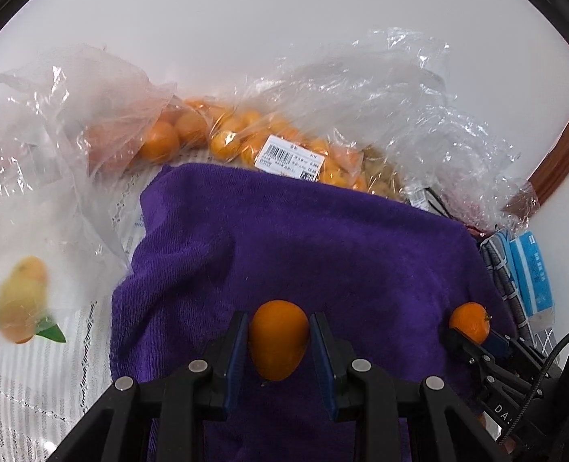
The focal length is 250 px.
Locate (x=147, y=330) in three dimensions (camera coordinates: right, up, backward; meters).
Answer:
(-0.062, -0.044, -0.093)

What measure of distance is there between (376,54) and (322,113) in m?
0.111

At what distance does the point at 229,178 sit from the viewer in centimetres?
17.3

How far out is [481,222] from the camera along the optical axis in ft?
0.996

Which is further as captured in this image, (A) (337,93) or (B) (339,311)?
(A) (337,93)

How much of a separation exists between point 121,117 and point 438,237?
335mm

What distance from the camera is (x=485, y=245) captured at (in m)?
0.246

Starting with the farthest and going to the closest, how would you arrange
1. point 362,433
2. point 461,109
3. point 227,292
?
point 461,109 > point 227,292 > point 362,433

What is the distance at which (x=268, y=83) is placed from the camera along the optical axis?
9.73 inches

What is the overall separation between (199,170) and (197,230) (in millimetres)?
46

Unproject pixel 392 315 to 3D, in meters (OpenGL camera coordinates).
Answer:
(0.088, -0.066, -0.179)

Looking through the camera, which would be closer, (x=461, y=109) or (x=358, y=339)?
(x=358, y=339)

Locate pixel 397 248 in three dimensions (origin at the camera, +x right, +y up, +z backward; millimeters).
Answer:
(113, -16, -231)

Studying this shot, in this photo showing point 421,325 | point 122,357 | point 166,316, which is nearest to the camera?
point 122,357

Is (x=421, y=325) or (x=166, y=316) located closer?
(x=166, y=316)

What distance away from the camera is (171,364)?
92 millimetres

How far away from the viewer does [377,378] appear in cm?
6.4

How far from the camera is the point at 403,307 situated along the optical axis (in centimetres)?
18.8

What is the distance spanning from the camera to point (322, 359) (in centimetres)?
7.9

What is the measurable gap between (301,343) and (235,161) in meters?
0.172

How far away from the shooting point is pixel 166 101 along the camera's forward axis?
0.197 meters

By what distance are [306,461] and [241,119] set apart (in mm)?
289

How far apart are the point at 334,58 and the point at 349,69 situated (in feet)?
0.072
